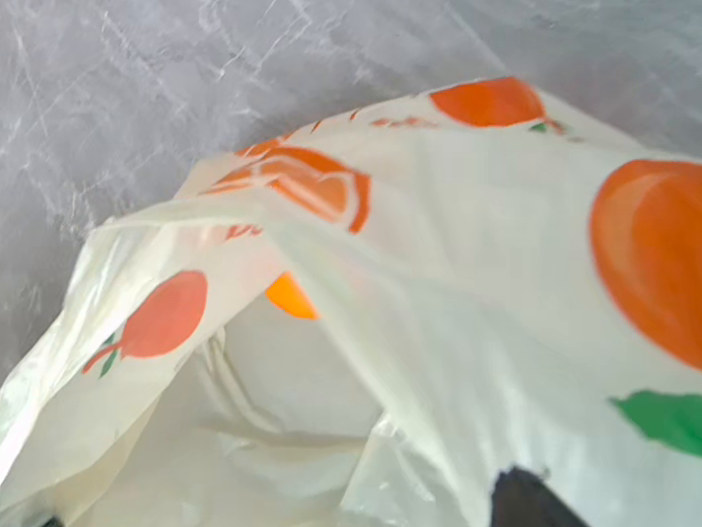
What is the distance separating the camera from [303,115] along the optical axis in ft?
1.361

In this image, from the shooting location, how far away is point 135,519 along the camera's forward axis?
33.8 centimetres

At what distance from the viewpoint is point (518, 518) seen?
10.2 cm

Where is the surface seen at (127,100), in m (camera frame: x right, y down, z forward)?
(-0.167, -0.113, 0.467)

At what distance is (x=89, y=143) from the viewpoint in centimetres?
47.8

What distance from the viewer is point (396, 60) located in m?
0.396

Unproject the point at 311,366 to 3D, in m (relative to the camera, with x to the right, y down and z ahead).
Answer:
(-0.027, 0.054, 0.409)

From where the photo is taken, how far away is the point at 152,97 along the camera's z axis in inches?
18.03

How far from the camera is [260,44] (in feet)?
1.403

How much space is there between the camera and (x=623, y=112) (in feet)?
1.165

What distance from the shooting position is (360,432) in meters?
0.396
